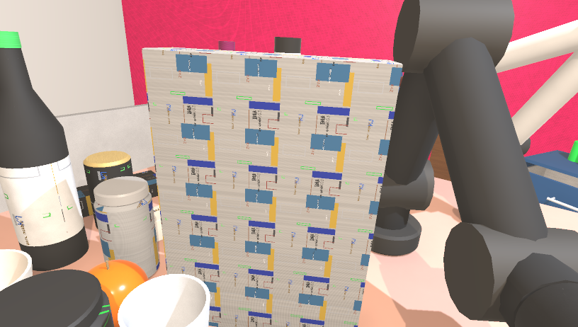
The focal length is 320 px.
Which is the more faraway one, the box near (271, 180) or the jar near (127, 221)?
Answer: jar
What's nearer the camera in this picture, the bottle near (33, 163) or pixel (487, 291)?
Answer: pixel (487, 291)
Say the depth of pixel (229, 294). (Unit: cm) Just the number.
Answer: 34.2
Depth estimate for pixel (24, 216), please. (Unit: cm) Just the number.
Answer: 40.2
